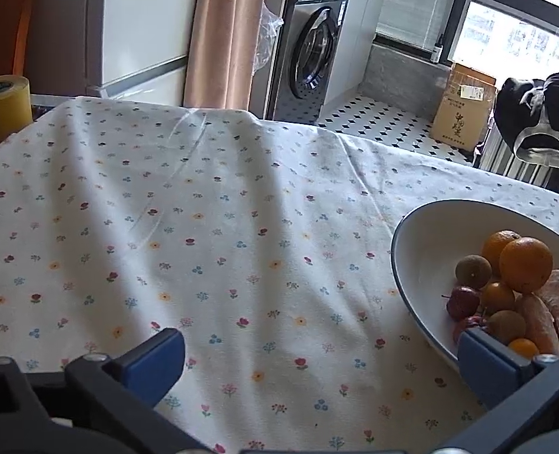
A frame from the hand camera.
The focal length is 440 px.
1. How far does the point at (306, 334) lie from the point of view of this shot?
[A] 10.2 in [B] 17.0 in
A
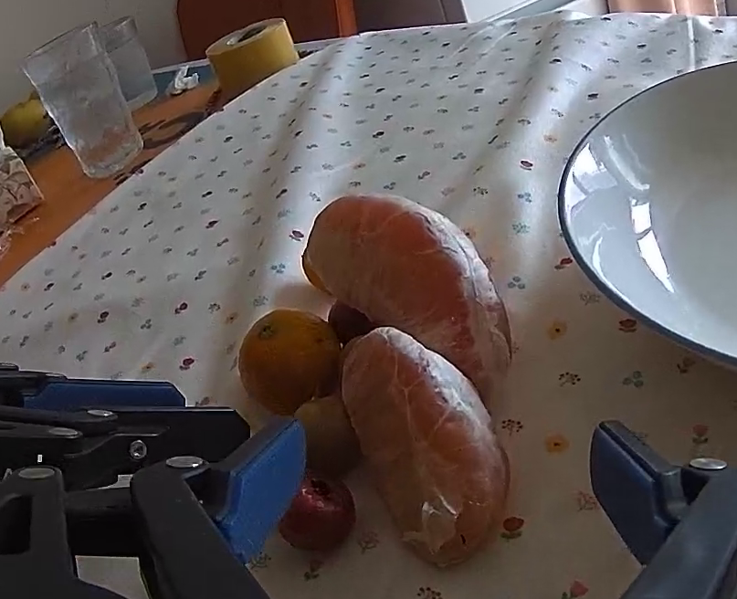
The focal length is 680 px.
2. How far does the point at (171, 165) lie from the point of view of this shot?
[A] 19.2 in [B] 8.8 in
A
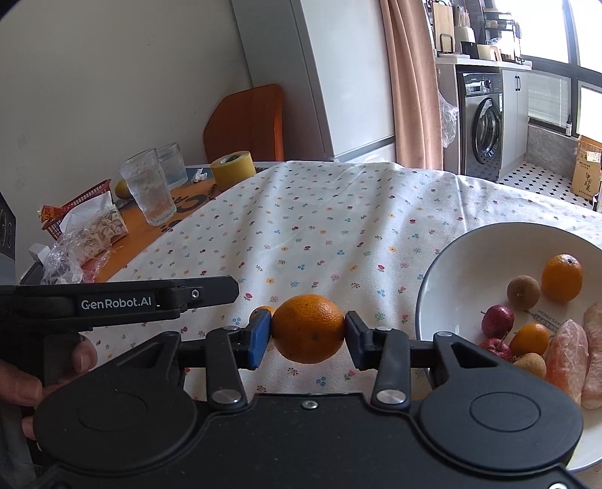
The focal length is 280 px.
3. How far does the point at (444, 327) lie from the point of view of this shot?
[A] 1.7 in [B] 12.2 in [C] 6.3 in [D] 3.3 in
C
